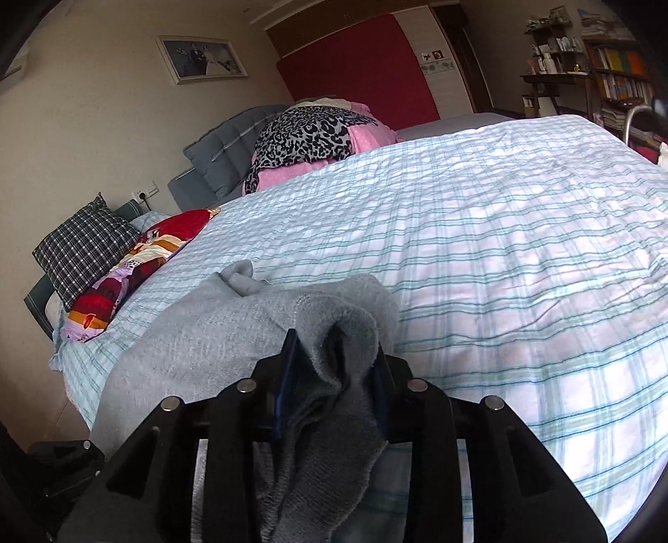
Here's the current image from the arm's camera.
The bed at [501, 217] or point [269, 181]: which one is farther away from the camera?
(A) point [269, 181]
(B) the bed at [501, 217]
A
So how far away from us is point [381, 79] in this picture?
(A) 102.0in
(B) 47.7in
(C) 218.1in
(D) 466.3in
A
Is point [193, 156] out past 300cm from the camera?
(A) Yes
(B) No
B
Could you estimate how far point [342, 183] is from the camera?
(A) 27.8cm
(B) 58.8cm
B
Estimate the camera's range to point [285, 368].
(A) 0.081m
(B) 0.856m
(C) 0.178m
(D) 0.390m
A
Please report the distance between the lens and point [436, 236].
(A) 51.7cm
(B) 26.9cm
B
